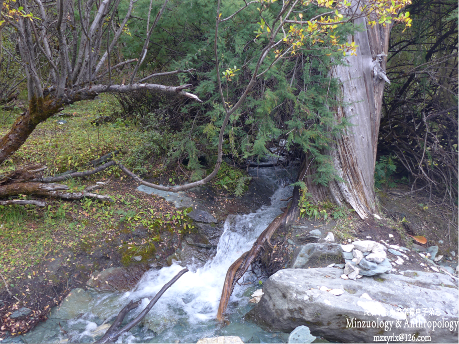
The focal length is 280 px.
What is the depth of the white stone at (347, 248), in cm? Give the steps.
Opposite edges: (341, 247), (354, 246)
Real size ≈ 18.5 cm
Size in pixels = sqrt((354 - 341)^2 + (247 - 246)^2) = 13 px
Distance = focal length * real size / size in pixels = 280 * 18.5 / 13 = 398.5 cm
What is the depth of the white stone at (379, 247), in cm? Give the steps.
Opposite edges: (371, 250), (386, 248)
Real size ≈ 20.8 cm
Size in pixels = sqrt((386 - 371)^2 + (250 - 248)^2) = 15 px
Distance = focal length * real size / size in pixels = 280 * 20.8 / 15 = 388.3 cm
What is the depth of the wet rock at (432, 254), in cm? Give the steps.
Opposite edges: (433, 245), (433, 260)
Real size ≈ 24.5 cm
Size in pixels = 260 - 245 = 15 px
Distance = focal length * real size / size in pixels = 280 * 24.5 / 15 = 457.3 cm
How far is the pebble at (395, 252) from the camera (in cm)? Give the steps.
Opposite edges: (388, 248), (401, 255)
Real size ≈ 21.0 cm
Size in pixels = sqrt((401 - 388)^2 + (255 - 248)^2) = 15 px
Distance = focal length * real size / size in pixels = 280 * 21.0 / 15 = 392.0 cm
